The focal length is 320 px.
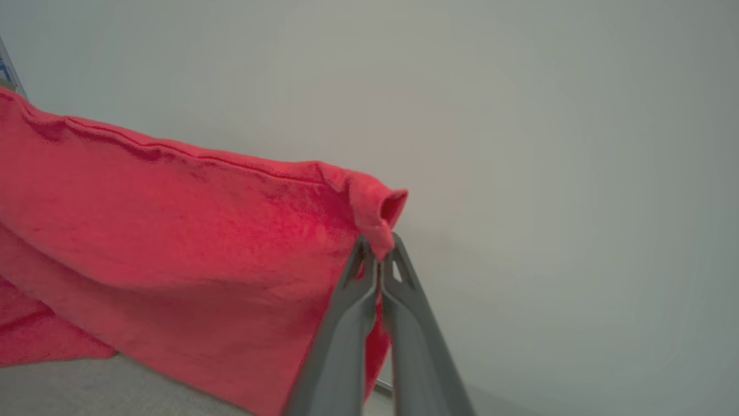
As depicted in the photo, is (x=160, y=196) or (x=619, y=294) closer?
(x=160, y=196)

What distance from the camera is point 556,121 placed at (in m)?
0.24

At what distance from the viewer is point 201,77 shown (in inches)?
13.18

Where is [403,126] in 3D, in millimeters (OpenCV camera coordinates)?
(31, -74, 289)

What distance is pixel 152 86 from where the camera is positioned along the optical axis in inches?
14.40

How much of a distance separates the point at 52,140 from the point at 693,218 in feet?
1.43

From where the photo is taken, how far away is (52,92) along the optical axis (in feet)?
1.45

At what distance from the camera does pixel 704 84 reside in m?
0.20

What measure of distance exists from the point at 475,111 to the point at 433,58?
55 millimetres

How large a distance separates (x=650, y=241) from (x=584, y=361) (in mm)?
160

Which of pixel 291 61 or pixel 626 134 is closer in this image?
pixel 626 134

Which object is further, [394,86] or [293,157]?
[293,157]

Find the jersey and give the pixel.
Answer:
(180, 237)

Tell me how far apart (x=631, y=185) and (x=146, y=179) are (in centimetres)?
33.2

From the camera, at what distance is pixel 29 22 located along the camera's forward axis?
1.253 feet

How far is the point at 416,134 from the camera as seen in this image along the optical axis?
11.36 inches

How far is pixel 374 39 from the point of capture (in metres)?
0.26

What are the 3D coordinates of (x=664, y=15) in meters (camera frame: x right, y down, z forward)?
(0.185, -0.121, 0.190)
